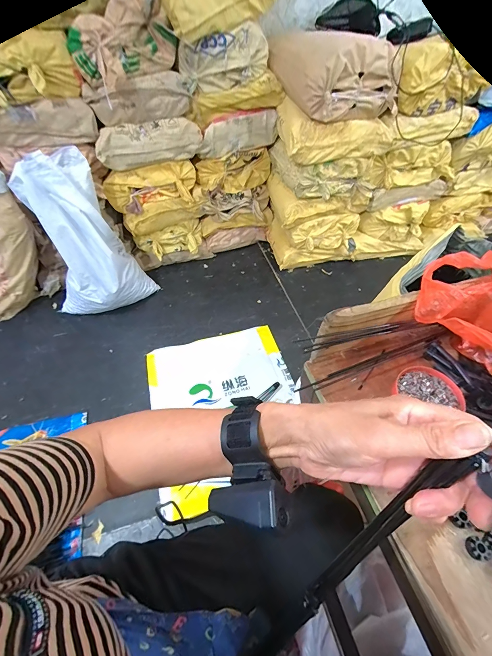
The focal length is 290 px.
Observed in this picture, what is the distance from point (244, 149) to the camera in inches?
52.97

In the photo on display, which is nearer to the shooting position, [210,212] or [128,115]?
[128,115]

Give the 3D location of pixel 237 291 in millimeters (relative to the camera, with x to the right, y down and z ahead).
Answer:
(-46, -207, 1653)

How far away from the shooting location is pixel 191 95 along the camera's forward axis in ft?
3.535

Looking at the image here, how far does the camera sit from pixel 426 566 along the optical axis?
0.919ft

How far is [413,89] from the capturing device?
1.104m

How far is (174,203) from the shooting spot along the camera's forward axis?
143.4 cm

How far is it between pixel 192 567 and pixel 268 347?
1034 millimetres

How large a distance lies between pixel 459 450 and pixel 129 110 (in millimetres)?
1345

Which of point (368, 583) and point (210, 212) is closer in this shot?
point (368, 583)

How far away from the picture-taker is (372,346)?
1.453ft

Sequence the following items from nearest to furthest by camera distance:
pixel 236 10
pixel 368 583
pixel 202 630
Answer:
pixel 202 630 < pixel 368 583 < pixel 236 10

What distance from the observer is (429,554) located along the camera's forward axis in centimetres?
28.4

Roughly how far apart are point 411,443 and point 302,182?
52.95 inches

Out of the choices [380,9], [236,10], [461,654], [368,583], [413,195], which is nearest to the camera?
[461,654]

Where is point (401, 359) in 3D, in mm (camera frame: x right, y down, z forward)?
(223, 46, 425)

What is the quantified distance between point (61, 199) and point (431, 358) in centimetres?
141.1

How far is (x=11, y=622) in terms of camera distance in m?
0.164

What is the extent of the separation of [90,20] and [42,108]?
1.525ft

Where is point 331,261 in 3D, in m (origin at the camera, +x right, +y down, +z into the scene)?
(0.507, -0.395, 1.746)

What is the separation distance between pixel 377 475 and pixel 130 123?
4.528 ft

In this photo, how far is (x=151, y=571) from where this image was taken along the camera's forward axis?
1.226 feet
